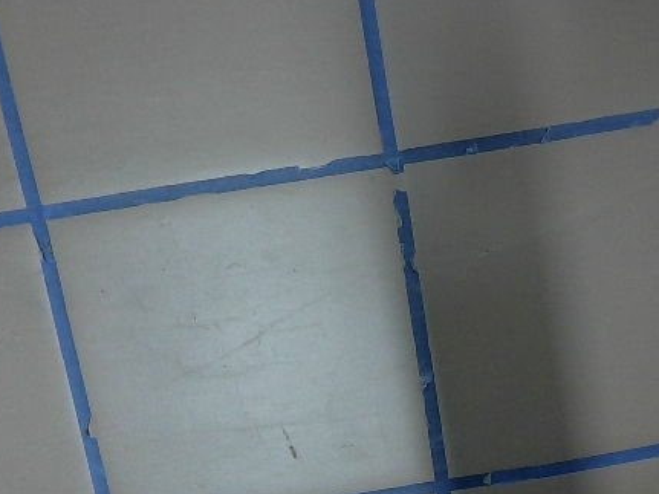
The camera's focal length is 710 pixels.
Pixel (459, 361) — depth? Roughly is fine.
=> About 49 centimeters.
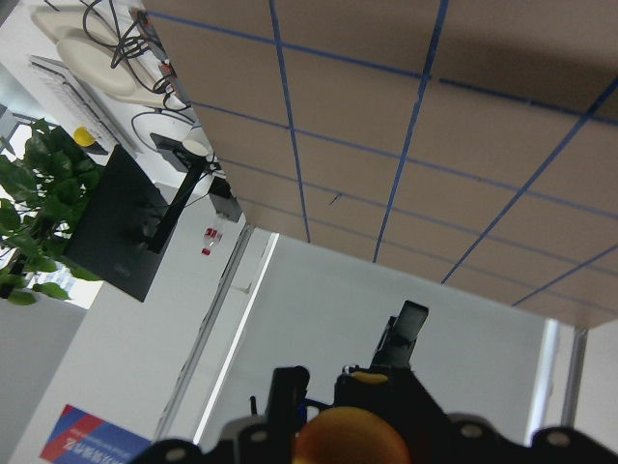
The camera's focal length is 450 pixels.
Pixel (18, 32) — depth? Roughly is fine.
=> About 113 centimeters.
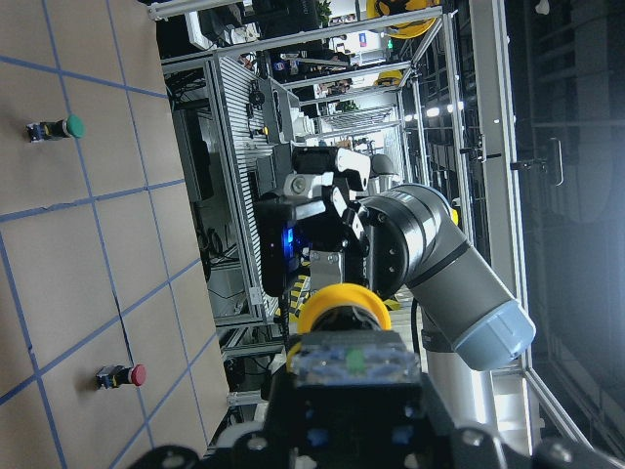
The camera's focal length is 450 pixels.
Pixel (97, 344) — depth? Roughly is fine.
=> About 84 centimeters.
